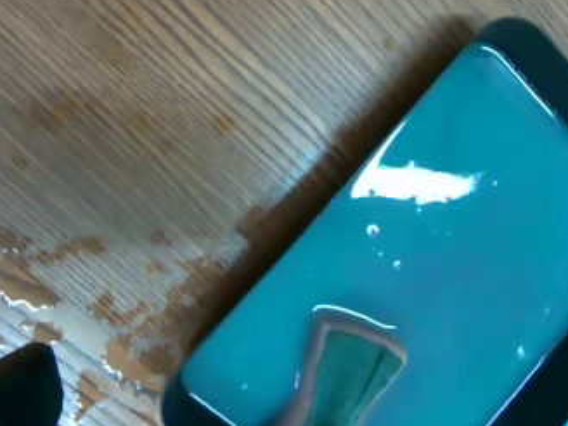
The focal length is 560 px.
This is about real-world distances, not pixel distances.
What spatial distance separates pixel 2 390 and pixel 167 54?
0.230m

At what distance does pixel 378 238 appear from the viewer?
31.2 centimetres

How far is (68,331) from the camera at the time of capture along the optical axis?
1.000 feet

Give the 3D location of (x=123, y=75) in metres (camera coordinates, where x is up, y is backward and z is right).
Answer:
(0.070, -0.287, -0.080)

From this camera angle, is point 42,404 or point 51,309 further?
point 51,309

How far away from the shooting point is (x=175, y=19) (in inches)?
11.23

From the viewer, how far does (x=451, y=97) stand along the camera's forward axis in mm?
302

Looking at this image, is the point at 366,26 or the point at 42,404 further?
the point at 366,26

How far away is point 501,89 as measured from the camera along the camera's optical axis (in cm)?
30.4

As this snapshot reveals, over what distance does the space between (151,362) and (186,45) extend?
0.552 feet

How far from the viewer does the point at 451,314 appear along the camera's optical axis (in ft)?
1.063

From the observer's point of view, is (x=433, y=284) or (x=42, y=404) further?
(x=433, y=284)

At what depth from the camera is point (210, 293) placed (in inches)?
12.21

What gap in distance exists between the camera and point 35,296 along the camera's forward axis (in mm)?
300

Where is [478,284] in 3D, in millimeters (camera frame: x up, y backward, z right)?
(-42, -323, 114)

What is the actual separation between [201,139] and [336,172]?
74 mm

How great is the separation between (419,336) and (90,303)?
181 millimetres
